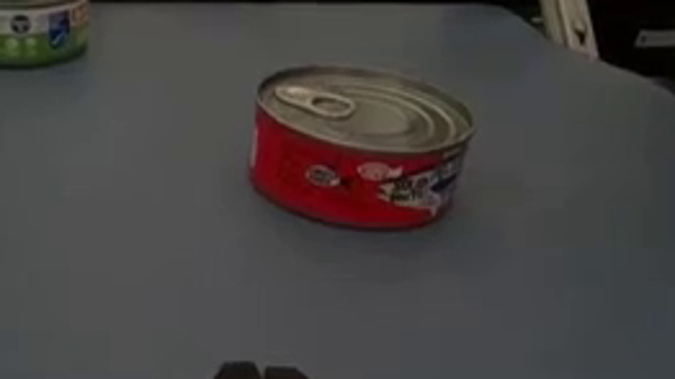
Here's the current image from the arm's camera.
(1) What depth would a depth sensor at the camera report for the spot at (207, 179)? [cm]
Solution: Looks like 32.6 cm.
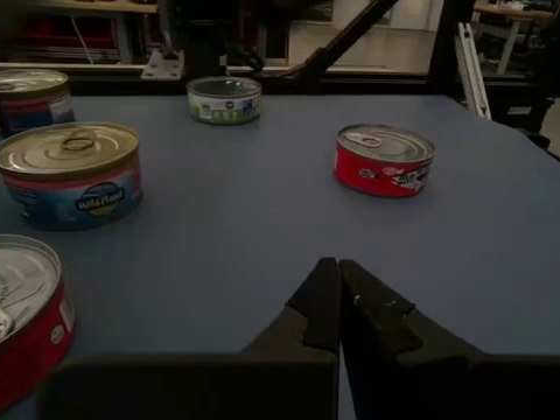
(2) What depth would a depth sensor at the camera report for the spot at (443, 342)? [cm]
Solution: Looks like 6.0 cm.
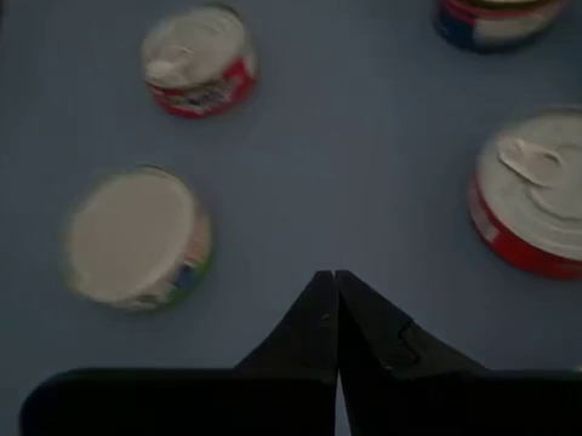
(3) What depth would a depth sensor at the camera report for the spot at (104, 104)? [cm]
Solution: Looks like 32.5 cm.
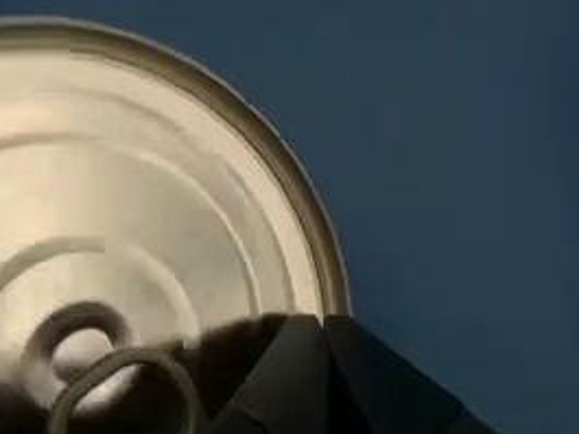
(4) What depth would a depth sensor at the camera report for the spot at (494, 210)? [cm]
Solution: Looks like 15.1 cm.
